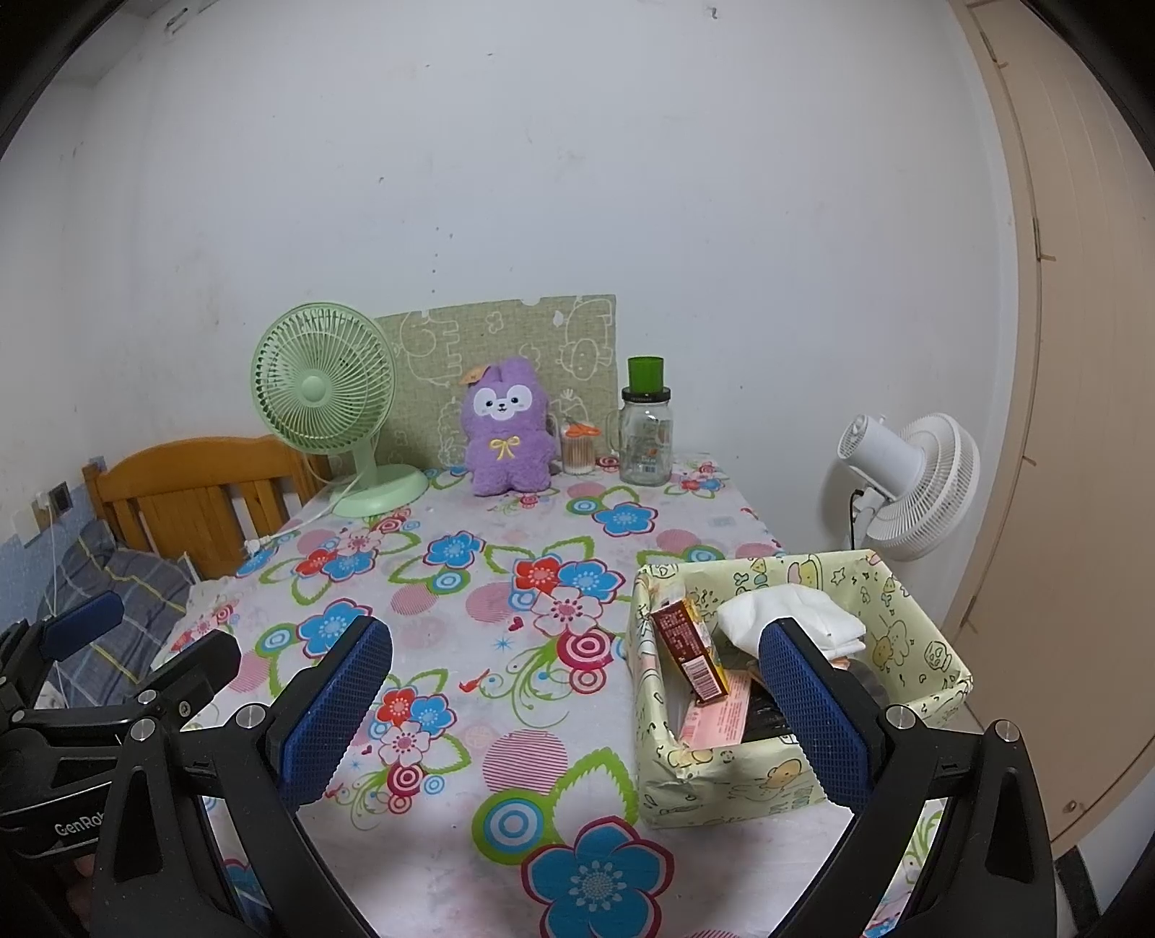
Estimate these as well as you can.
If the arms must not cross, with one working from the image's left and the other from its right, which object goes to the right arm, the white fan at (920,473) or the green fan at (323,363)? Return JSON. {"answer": "the white fan"}
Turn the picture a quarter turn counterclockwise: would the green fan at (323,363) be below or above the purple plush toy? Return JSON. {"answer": "below"}
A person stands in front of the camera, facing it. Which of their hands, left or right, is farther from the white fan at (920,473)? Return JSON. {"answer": "right"}
